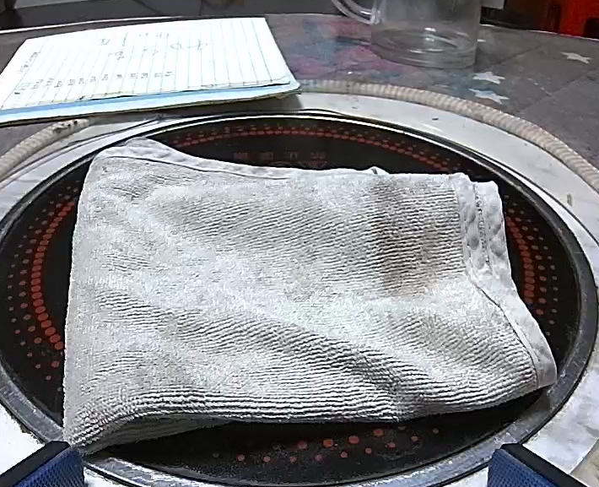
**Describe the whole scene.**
A folded, light grey cloth with a darker stain lies on a round black surface marked with red dots. Behind it are a lined notepad with handwriting and a clear glass vessel, on a grey surface with white stars. Two blue gripper tips show at the bottom corners.

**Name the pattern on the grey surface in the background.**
White stars

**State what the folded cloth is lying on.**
A round black cooktop

**The spot at (x=300, y=104) closer than the grey folded towel at (x=291, y=298)? True or false?**
false

**Along the viewing direction, how far away is the paper sheet at (x=139, y=74) (centimetres)? Leave out the unit.**
36.5

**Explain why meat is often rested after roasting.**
Resting lets the juices settle back through the meat so that less runs out when it is cut.

**Tell me the distance from the viewpoint to the round black cooktop at (x=561, y=289). (Unit: centimetres) Leave out the unit.**
20.9

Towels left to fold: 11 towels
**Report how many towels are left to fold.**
There are 11 towels left to fold.

